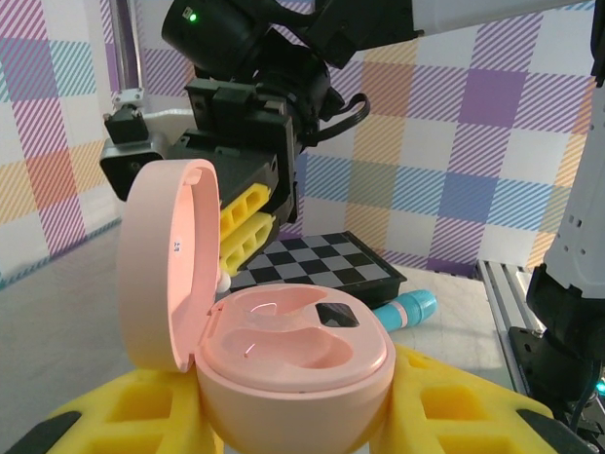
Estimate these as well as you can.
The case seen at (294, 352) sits 0.073 m from the camera.
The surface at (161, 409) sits 0.070 m from the camera.
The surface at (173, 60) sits 0.754 m from the camera.
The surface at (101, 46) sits 0.711 m from the camera.
